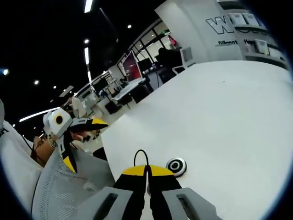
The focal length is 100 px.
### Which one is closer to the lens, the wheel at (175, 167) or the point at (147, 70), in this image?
The wheel at (175, 167).

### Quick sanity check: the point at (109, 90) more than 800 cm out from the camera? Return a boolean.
False

